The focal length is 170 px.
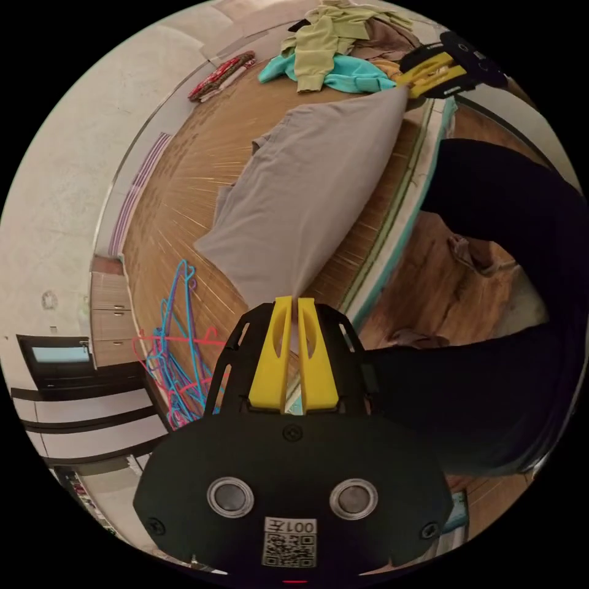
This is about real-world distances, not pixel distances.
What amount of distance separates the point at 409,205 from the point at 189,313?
46.1 centimetres

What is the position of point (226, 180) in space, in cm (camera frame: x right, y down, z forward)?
(-18.4, -30.3, 36.1)

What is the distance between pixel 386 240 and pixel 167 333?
20.51 inches

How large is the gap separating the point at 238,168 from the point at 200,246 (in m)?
0.220

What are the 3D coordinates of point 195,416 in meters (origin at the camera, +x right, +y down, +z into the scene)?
(-0.286, 0.327, 0.364)

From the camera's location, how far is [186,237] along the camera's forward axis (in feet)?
1.395

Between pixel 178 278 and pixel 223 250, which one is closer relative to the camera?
pixel 223 250

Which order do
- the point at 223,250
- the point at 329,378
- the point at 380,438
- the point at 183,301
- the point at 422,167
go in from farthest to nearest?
the point at 183,301 > the point at 223,250 > the point at 422,167 > the point at 329,378 > the point at 380,438

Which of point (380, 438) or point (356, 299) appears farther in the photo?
point (356, 299)

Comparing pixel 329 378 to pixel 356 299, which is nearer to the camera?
pixel 329 378

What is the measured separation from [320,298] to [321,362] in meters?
0.159

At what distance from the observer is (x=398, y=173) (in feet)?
0.598

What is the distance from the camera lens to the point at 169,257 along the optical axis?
0.483m

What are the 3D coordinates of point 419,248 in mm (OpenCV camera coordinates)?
(532, -221, 623)

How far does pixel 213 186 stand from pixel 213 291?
0.304m

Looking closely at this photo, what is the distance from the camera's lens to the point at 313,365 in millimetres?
76

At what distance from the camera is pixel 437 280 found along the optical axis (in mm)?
588

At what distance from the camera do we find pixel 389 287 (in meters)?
0.702

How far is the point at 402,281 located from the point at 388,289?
75mm

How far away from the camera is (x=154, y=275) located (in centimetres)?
55.3

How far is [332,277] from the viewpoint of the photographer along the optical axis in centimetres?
22.6

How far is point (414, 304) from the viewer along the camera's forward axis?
636mm

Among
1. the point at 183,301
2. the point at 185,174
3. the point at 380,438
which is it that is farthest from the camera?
the point at 185,174
